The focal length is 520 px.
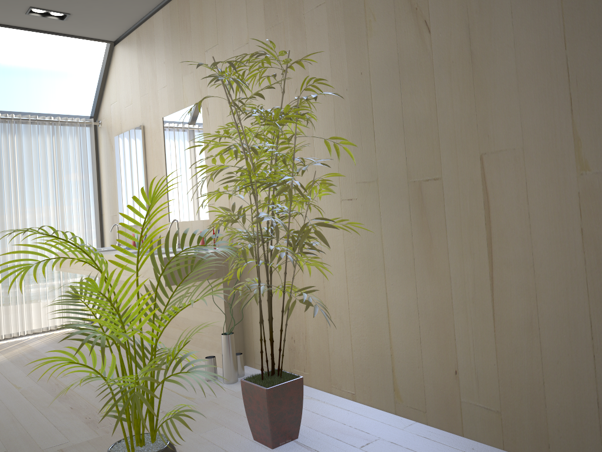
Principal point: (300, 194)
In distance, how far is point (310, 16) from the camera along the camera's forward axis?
112 inches

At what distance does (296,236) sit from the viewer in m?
2.38

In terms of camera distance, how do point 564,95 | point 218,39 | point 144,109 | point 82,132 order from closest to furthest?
point 564,95
point 218,39
point 144,109
point 82,132

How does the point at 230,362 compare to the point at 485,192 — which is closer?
the point at 485,192

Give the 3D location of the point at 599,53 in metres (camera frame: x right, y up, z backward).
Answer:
(0.99, 0.47, -1.73)

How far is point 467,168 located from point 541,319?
639 mm

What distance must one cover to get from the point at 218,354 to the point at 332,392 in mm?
961

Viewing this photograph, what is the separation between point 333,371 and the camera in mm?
2790

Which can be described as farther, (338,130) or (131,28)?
(131,28)

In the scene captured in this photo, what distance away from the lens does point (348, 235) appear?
2.67m

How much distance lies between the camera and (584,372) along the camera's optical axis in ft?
5.92

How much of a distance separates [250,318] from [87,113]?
42.9 feet

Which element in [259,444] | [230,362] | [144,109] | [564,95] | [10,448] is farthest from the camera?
[144,109]

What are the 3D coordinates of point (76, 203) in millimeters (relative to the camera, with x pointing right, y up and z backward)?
(-2249, -86, -5219)

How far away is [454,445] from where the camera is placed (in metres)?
2.11

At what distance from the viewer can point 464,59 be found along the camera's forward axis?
2124mm

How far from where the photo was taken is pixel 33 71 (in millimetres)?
14241

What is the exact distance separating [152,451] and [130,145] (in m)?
3.44

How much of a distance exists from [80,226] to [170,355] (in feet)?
12.2

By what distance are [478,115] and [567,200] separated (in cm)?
48

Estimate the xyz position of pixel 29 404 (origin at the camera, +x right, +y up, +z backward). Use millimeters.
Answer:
(-1561, -1203, -2994)

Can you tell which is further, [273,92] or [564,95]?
[273,92]

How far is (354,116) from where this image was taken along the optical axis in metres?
2.61
